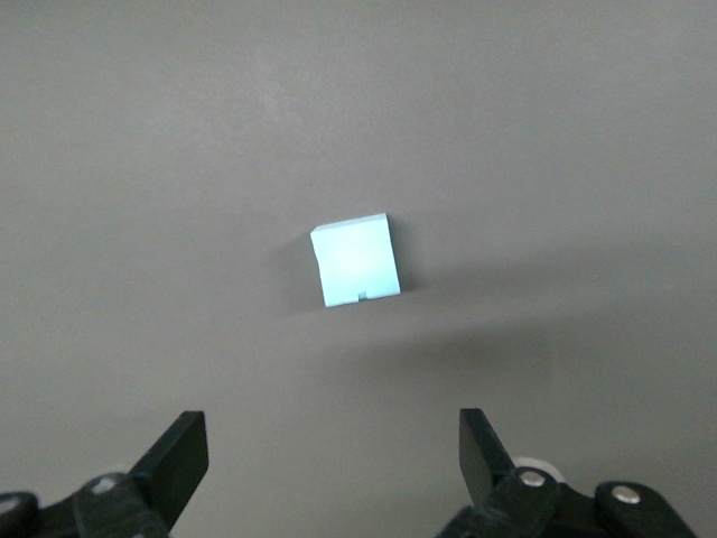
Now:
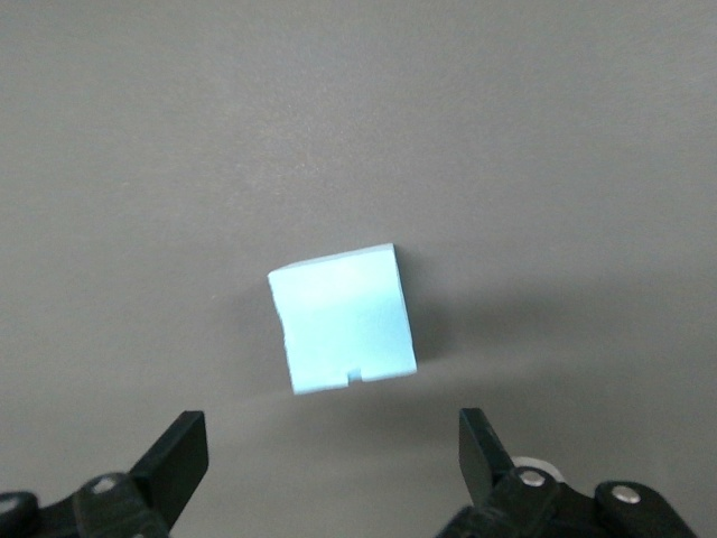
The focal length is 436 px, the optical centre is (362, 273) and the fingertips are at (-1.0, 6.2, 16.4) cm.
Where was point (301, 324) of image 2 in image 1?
[331, 264]
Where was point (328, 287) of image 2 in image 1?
[347, 242]
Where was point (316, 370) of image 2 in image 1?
[339, 292]
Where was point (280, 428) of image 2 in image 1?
[314, 333]
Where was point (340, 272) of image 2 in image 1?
[354, 233]
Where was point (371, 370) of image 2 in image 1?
[372, 292]
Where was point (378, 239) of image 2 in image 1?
[376, 210]
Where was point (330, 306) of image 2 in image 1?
[348, 253]
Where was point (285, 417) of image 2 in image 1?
[317, 326]
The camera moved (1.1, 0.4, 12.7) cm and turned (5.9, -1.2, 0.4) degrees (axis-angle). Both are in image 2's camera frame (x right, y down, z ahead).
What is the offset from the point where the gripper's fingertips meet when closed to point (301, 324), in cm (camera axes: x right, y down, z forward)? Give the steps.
Match in image 1: (331, 264)
Lens distortion: small
Corrected for the turn = (331, 264) rotated by (-5.9, 1.2, -0.4) degrees = (340, 309)
Shift in x = 340 − 301 = 39 px
Pixels from centre = 340 − 362 = -22 px
Depth = (focal length × move right − pixels from centre × move ahead) / shift = (436 × 1.1 − (-22) × 12.7) / 39 = (479.6 − (-279.4)) / 39 = 759 / 39 = 19.5 cm
Right of the camera = (x − centre x) × depth / focal length = (301 − 362) × 19.5 / 436 = -2.7 cm
Down from the camera = (y − centre y) × depth / focal length = (324 − 273) × 19.5 / 436 = 2.3 cm
From the fingertips = (right, down, depth) − fingertips = (-2.7, 2.3, 19.5) − (-1.0, 6.2, 16.4) = (-1.7, -3.9, 3.1) cm
If I closed now, would that point be between the fingertips? no
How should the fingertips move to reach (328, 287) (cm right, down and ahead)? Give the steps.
Match in image 1: (347, 242)
Lens distortion: small
Corrected for the turn = (347, 242) rotated by (-5.9, 1.2, -0.4) degrees = (356, 287)
Shift in x = 356 − 328 = 28 px
Pixels from centre = 356 − 362 = -6 px
Depth = (focal length × move right − pixels from centre × move ahead) / shift = (436 × 1.1 − (-6) × 12.7) / 28 = (479.6 − (-76.2)) / 28 = 555.8 / 28 = 19.8 cm
Right of the camera = (x − centre x) × depth / focal length = (328 − 362) × 19.8 / 436 = -1.5 cm
Down from the camera = (y − centre y) × depth / focal length = (287 − 273) × 19.8 / 436 = 0.6 cm
From the fingertips = (right, down, depth) − fingertips = (-1.5, 0.6, 19.8) − (-1.0, 6.2, 16.4) = (-0.5, -5.6, 3.4) cm
If I closed now, would that point be between the fingertips? no
